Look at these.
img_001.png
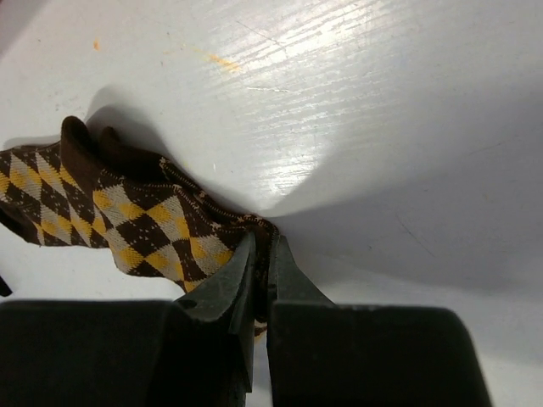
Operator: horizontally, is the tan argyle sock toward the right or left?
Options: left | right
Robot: left
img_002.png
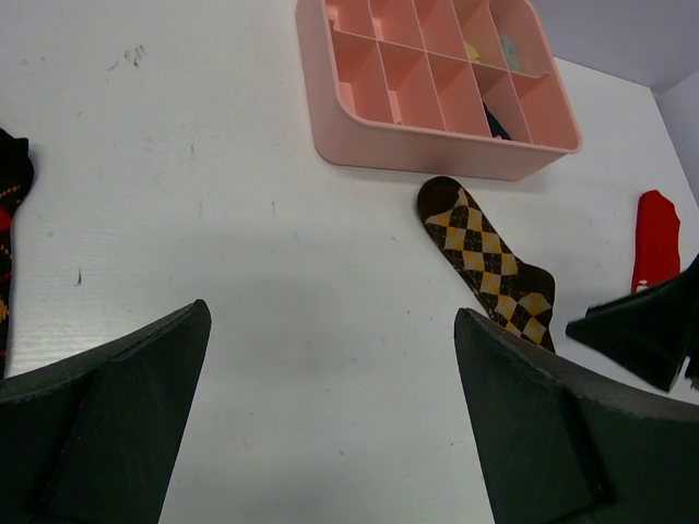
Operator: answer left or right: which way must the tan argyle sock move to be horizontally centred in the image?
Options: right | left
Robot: left
